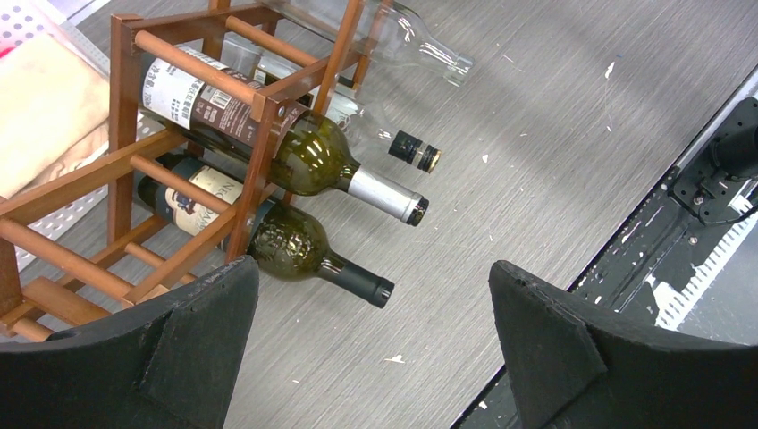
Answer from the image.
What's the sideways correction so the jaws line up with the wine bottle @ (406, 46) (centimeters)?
Approximately 3.0 cm right.
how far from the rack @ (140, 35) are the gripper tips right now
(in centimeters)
Distance is 25.1 cm.
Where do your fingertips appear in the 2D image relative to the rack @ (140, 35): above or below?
The fingertips appear below the rack @ (140, 35) in the 2D image.
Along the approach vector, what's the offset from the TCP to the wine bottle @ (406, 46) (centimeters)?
28.9 cm from the fingertips.
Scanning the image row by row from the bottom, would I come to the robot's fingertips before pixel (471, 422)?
No.
